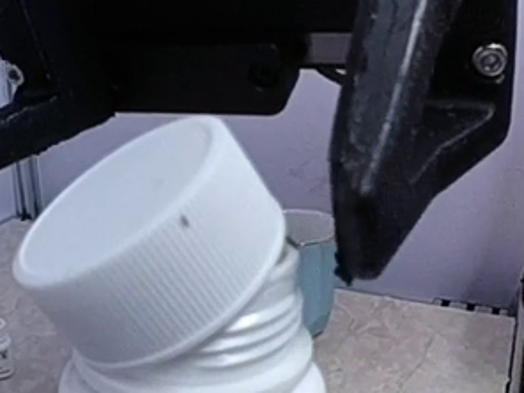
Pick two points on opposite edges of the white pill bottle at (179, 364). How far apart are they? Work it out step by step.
True size: about 2.9 cm
Edges: (61, 391), (306, 336)
Size in the image = sqrt((306 - 61)^2 + (391 - 336)^2) = 251 px
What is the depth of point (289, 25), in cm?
13.8
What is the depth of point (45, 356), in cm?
57.1
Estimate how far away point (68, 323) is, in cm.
6.3
